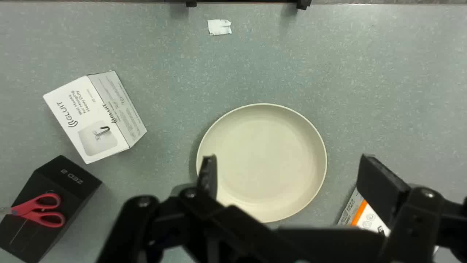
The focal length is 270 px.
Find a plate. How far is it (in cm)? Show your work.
Pixel: (270, 153)
Endpoints: (205, 132), (321, 186)
Size in the image = √((321 - 205)² + (186 - 132)²) = 128 px
Physical size ≈ 25.7 cm
Distance from the camera = focal length · physical size / size in the image = 270 · 25.7 / 128 = 54.2 cm
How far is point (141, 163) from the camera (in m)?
0.559
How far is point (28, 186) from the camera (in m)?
0.492
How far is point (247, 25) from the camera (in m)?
0.474
